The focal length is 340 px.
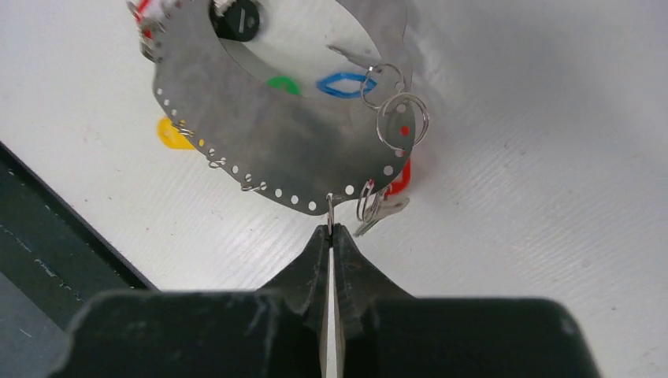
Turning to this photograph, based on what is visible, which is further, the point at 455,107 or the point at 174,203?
the point at 174,203

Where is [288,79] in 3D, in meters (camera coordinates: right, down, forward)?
(-0.027, -0.067, 0.202)

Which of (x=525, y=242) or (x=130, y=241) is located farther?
(x=130, y=241)

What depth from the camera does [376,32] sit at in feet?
0.57

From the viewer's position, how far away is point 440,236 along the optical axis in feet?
0.67

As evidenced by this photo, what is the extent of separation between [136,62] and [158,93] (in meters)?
0.03

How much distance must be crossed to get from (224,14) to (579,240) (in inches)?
9.28

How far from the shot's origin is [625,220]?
0.570ft

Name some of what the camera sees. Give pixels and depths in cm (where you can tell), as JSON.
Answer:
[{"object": "blue tag", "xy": [344, 83], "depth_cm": 19.2}, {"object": "keyring", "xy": [379, 124]}]

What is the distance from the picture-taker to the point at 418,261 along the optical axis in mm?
215

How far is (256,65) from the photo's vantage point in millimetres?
204

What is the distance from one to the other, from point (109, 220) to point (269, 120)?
185 mm

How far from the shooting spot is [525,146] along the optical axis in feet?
0.58

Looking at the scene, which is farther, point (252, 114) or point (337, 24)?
point (252, 114)

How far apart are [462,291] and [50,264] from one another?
0.38 metres

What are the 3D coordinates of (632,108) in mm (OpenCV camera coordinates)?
(140, -39, 158)

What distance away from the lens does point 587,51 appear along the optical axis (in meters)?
0.16

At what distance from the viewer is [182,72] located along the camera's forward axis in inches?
8.32
